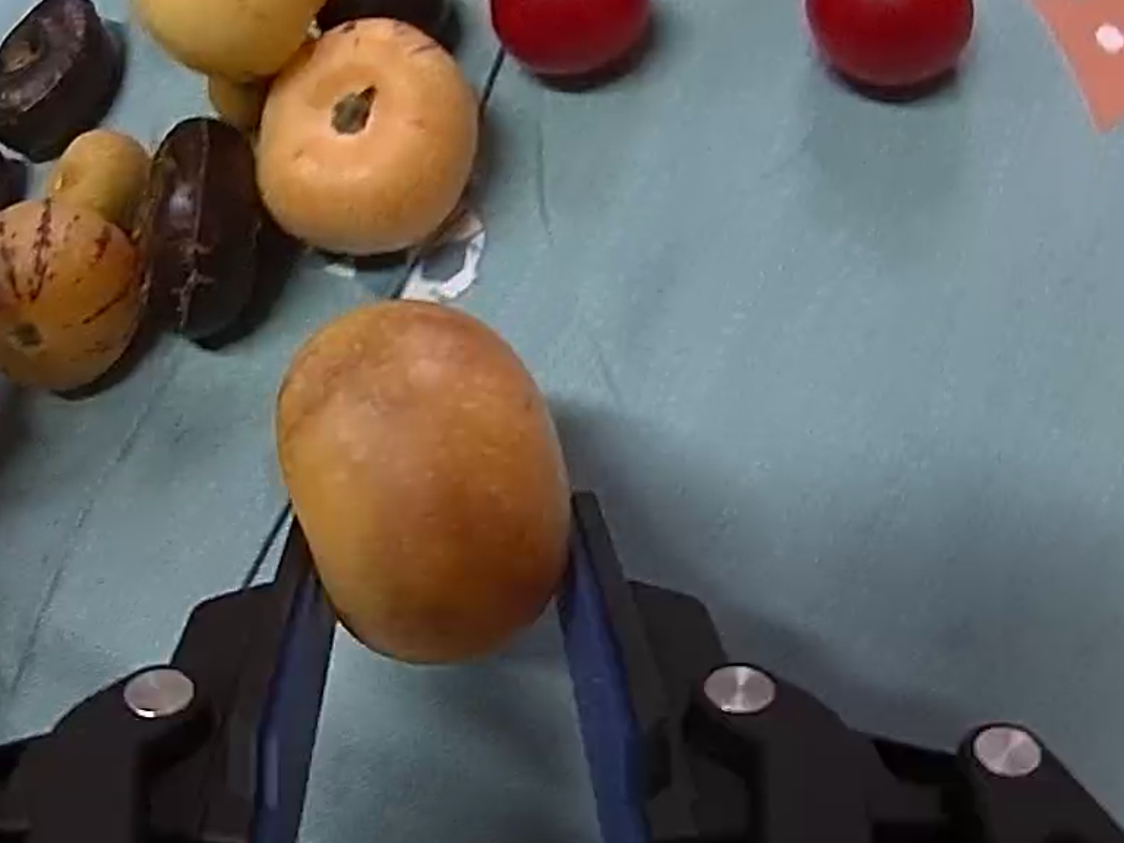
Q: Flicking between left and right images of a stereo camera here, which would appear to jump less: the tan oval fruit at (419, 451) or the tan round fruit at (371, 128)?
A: the tan round fruit
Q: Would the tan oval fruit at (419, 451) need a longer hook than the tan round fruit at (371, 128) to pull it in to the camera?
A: no
